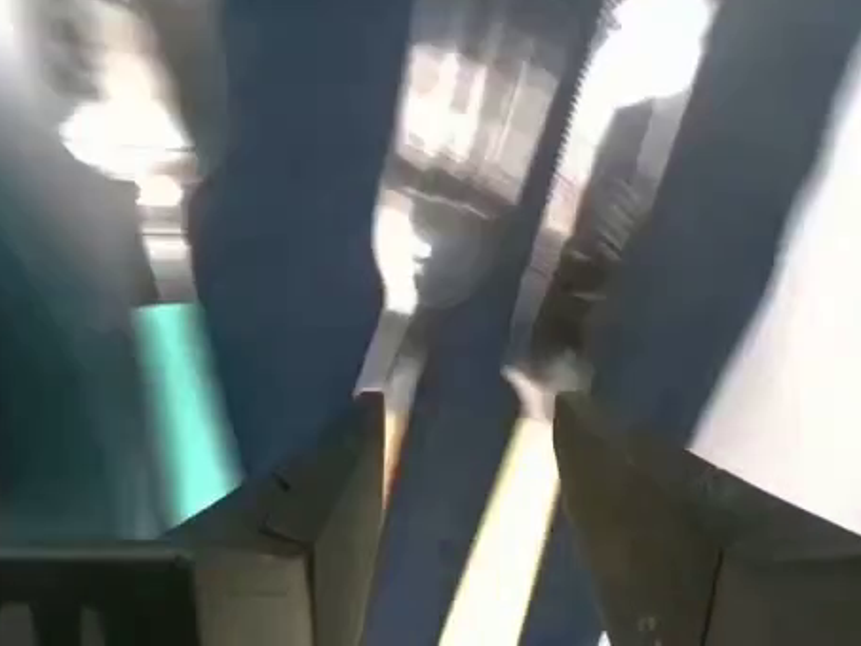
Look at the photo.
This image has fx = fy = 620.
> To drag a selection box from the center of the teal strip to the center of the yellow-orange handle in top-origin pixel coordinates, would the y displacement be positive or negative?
positive
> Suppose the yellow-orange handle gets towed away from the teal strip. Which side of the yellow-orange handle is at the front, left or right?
right
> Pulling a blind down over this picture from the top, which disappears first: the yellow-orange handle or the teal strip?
the teal strip
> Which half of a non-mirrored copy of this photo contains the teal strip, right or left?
left
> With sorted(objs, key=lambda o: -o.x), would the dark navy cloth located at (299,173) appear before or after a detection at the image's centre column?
after
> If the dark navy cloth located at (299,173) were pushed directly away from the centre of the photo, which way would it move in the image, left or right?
left
